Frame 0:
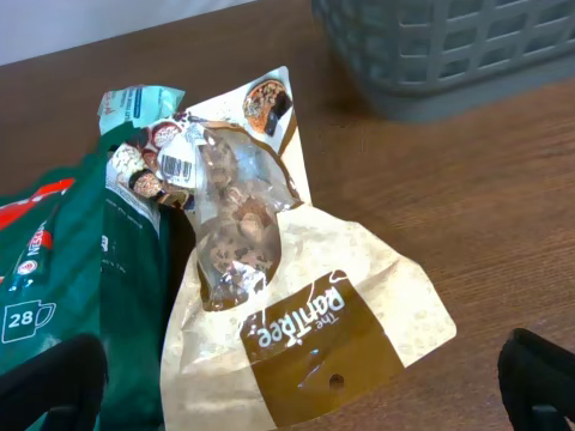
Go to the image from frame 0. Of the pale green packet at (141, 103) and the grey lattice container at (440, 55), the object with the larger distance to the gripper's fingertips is the pale green packet.
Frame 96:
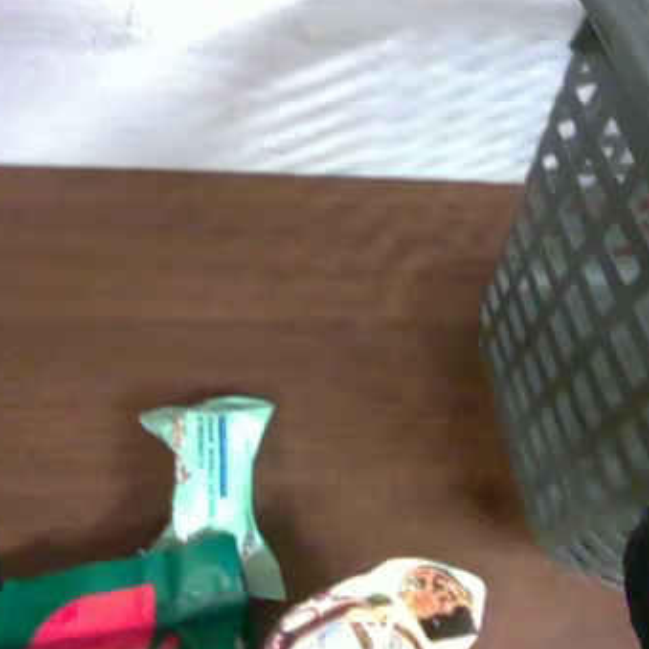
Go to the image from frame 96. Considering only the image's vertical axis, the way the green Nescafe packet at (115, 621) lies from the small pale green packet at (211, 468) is down.
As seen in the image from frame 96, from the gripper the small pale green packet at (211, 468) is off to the left.
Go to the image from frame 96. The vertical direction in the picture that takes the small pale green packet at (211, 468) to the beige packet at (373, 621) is down.
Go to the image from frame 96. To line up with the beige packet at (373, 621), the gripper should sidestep right.
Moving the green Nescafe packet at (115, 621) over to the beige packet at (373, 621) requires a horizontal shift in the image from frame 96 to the right.
